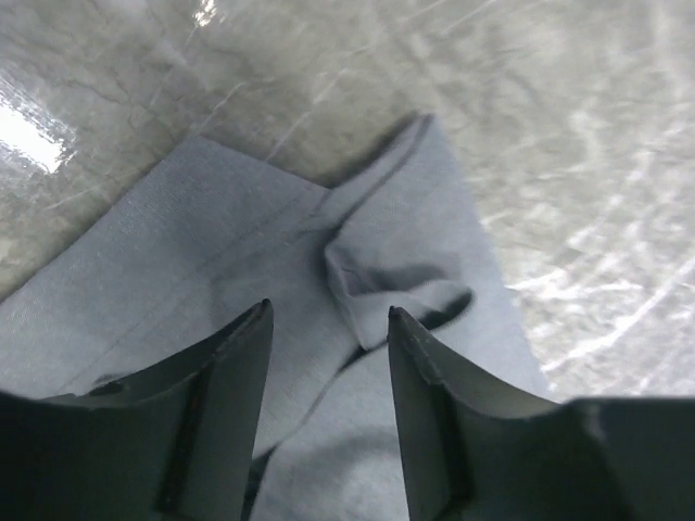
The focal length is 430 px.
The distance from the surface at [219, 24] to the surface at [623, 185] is 21.9 cm.
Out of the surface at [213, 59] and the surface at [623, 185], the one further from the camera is the surface at [623, 185].
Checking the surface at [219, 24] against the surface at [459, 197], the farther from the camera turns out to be the surface at [459, 197].
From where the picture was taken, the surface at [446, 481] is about 6.5 cm away.
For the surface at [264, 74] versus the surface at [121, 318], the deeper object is the surface at [121, 318].
